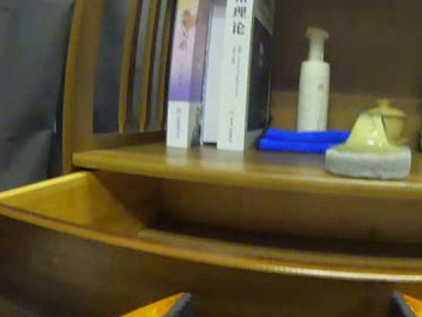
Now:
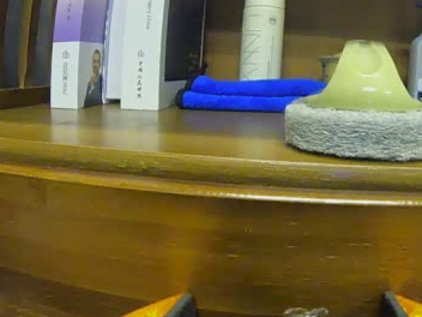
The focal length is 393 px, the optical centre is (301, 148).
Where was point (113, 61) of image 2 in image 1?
[209, 116]
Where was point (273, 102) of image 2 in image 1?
[321, 147]
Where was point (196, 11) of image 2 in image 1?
[265, 76]
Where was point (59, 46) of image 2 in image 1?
[173, 103]
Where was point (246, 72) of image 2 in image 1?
[302, 125]
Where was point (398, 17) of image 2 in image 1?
[417, 78]
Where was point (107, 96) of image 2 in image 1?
[204, 139]
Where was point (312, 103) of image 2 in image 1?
[338, 149]
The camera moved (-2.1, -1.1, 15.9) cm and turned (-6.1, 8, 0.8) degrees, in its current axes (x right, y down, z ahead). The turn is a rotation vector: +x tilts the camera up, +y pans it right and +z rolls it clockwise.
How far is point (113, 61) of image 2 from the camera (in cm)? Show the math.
Match in image 1: (209, 116)
Lens distortion: too large to triangulate
Depth ≈ 32.3 cm
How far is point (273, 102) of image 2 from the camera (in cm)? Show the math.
Match in image 1: (321, 147)
Lens distortion: too large to triangulate
Depth ≈ 33.4 cm
